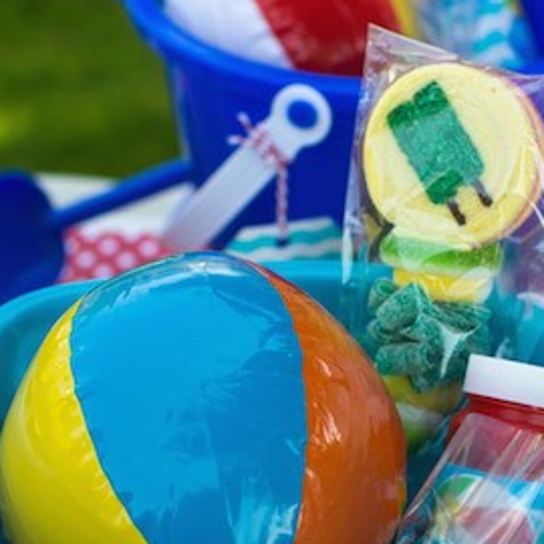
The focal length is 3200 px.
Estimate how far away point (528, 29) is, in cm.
116.3
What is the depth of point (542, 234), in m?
0.929
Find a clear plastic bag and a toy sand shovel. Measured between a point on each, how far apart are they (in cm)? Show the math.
Clear plastic bag: at (462, 210), depth ≈ 92.0 cm
Toy sand shovel: at (35, 226), depth ≈ 121.1 cm
Offset across the image ≈ 15.1 cm
Depth offset = 121.1 − 92.0 = 29.1 cm
Straight-line distance = √(offset across the image² + depth offset²) = √(15.1² + 29.1²) = 32.8 cm
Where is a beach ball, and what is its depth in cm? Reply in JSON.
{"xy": [196, 448], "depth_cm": 84.1}
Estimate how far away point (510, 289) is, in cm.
93.6
